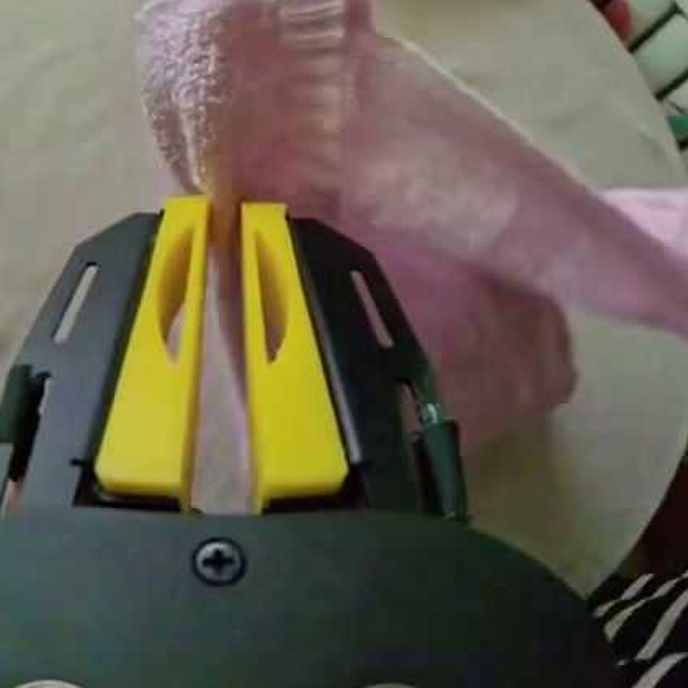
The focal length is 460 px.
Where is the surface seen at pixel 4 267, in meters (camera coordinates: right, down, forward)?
(-0.210, -0.037, 0.233)

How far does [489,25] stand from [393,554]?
58.6 cm

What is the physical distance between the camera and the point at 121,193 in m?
0.267

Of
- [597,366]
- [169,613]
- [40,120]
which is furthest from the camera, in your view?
[597,366]

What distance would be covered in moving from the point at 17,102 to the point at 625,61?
842 mm

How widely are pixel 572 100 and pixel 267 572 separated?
0.619m

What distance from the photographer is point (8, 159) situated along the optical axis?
23.4cm

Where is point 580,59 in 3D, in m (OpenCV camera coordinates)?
(0.358, -0.358, 0.530)

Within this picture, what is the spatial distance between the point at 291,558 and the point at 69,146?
1.011ft

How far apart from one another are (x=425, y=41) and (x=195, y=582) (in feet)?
1.626

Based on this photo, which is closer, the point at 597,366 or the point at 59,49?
the point at 59,49

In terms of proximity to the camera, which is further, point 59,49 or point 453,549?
point 59,49

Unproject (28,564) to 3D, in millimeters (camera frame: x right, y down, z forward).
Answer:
(-36, 31, 47)

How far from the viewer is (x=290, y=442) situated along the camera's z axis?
2.94 inches

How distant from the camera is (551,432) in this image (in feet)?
1.333

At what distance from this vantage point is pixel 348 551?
0.192 ft

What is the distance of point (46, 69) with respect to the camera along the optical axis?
245 mm

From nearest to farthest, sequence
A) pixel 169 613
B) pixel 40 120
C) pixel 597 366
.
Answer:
pixel 169 613 → pixel 40 120 → pixel 597 366

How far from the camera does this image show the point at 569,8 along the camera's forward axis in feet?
1.827

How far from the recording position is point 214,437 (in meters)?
0.284

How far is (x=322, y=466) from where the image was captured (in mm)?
73

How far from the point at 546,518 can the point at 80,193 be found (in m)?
0.463
